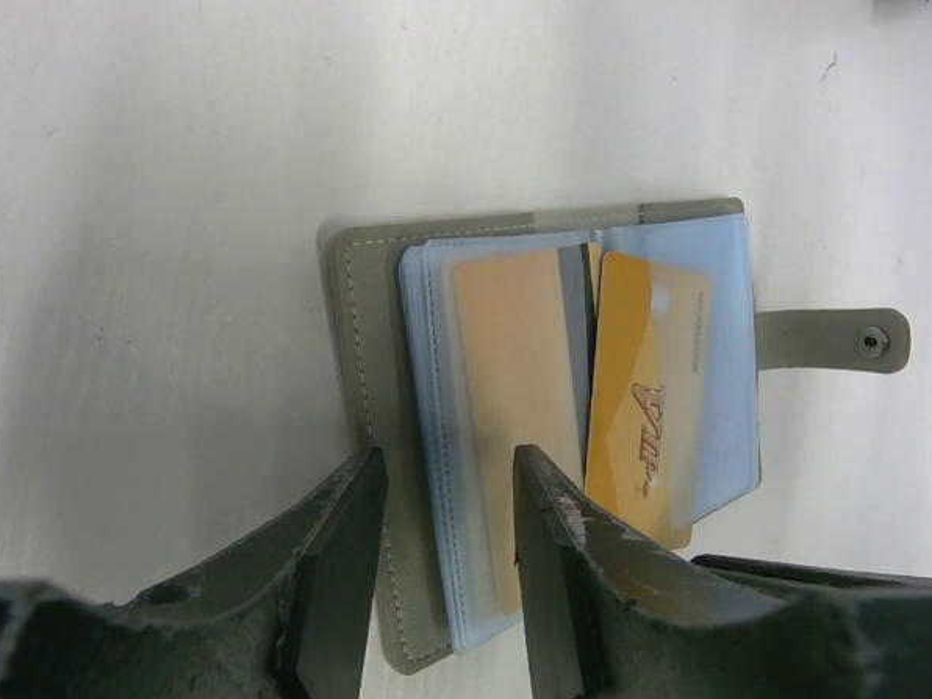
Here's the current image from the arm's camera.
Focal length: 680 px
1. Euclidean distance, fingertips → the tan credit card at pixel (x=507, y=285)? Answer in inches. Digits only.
1.7
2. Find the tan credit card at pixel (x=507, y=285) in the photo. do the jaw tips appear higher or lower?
lower
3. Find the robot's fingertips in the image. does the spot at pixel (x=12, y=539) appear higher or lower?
lower
